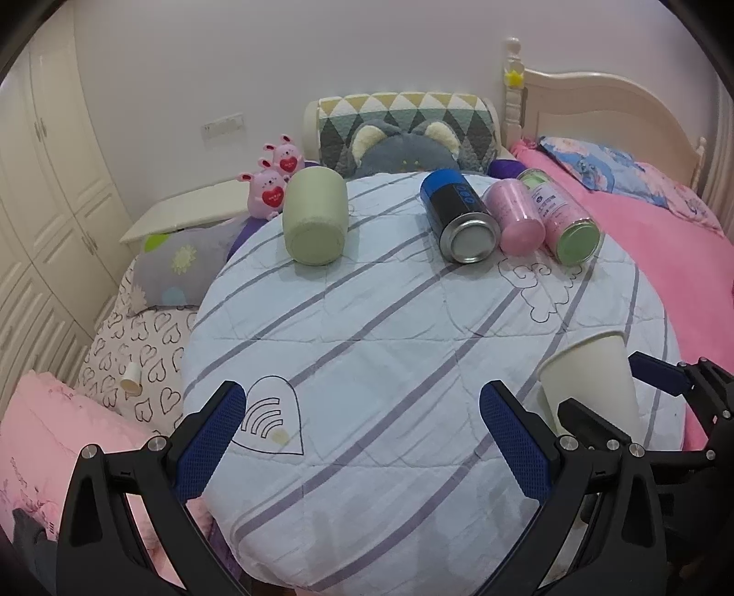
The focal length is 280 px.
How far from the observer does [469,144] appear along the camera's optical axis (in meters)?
0.853

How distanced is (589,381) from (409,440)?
117mm

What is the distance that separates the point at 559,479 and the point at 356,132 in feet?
3.387

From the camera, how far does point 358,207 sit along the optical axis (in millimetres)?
370

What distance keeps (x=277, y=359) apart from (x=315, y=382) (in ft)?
0.129

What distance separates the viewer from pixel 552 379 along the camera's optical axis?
0.146m

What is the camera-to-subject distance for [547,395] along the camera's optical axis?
0.490 ft

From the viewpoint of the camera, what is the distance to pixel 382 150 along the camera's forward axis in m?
0.812

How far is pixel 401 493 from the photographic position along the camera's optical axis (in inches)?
5.48

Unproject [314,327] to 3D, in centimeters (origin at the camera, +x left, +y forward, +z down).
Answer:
(3.9, 23.6, 2.2)

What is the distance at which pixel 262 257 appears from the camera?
31.4cm

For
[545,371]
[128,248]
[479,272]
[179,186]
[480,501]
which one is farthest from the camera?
[179,186]

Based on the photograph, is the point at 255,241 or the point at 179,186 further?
the point at 179,186

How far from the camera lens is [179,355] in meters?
0.756

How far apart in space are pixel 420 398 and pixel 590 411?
4.43 inches

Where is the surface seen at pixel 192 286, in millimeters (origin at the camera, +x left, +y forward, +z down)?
(588, 864, -53)

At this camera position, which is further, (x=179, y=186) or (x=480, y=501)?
(x=179, y=186)

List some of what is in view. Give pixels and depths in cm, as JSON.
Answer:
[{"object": "green-lidded jar", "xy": [562, 217], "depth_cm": 23.2}, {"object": "quilt", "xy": [367, 321], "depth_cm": 23.5}, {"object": "cup", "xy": [592, 385], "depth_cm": 11.3}, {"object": "pale green cylinder", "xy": [314, 215], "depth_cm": 25.8}, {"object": "pink cylinder", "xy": [516, 215], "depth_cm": 24.6}, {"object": "blue-black can", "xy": [461, 217], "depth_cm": 24.1}]
